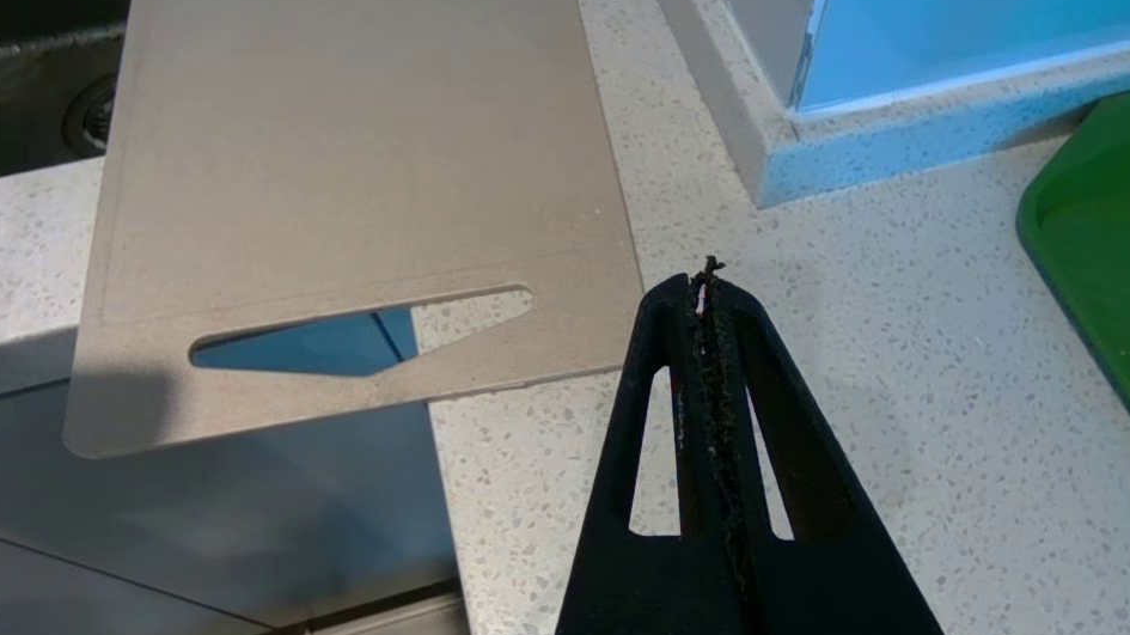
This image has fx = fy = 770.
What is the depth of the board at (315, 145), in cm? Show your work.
Physical size ≈ 26.0 cm
Endpoints: (101, 183), (600, 97)
Size in the image = √((600 − 101)² + (183 − 97)²) = 506 px
Distance = focal length × physical size ÷ size in the image = 770 × 26.0 ÷ 506 = 39.6 cm
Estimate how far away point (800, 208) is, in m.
0.390
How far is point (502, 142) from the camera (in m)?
0.406
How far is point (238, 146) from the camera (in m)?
0.405
